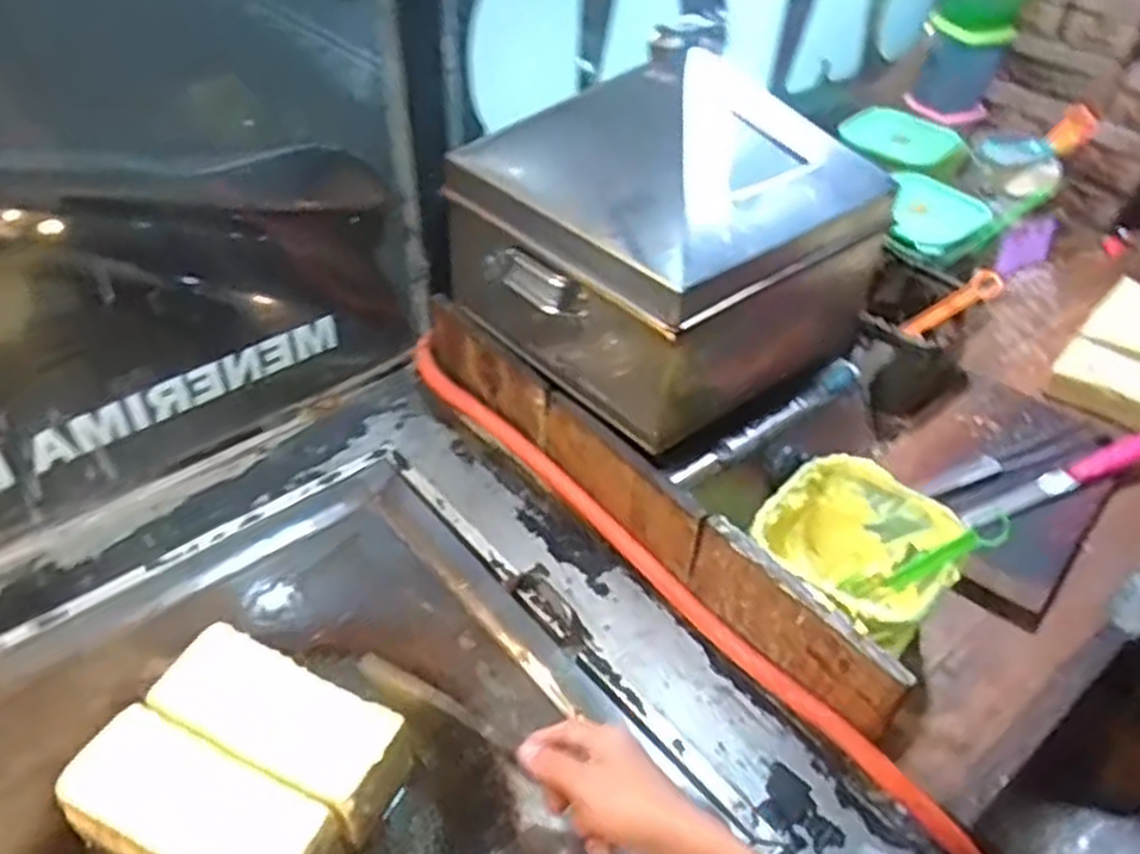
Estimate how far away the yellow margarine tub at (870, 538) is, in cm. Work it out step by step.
Edges: (787, 479), (939, 596)
True size ≈ 16.1 cm
Size in the image = √((939 - 787)² + (596 - 479)²) = 192 px
Focal length ≈ 880 px
Distance = focal length × true size / size in the image = 880 × 16.1 / 192 = 73.8 cm
